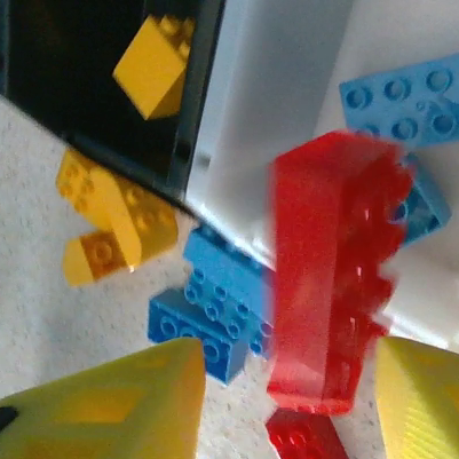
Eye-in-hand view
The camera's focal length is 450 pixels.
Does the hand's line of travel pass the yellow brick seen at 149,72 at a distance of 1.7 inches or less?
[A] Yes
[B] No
B
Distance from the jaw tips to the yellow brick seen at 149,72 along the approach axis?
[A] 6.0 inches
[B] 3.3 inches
A
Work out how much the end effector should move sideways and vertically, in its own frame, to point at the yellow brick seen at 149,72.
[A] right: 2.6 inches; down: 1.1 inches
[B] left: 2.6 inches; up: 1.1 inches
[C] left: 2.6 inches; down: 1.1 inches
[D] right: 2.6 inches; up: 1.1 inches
B
